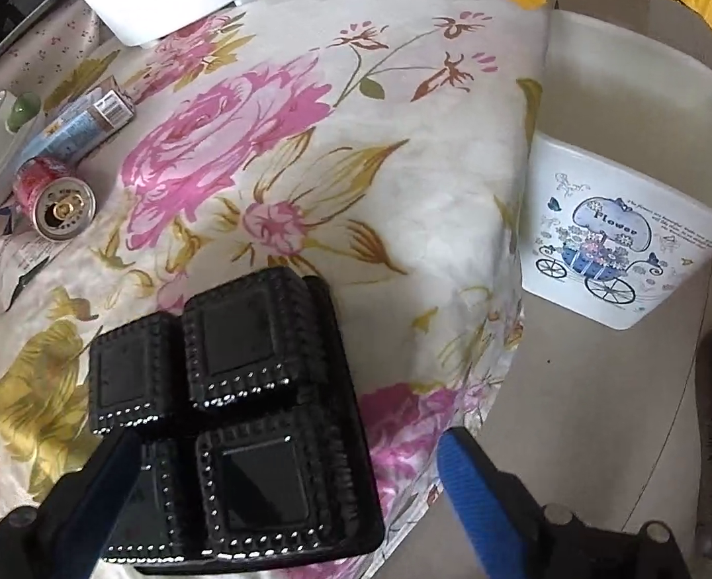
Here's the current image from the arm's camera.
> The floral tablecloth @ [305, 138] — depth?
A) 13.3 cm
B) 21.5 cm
B
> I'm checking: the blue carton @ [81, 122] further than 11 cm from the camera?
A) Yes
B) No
A
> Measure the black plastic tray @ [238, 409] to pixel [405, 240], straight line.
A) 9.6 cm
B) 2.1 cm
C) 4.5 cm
A
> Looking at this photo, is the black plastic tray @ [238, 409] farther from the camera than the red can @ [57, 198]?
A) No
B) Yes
A
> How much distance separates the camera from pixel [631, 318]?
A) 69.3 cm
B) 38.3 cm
B
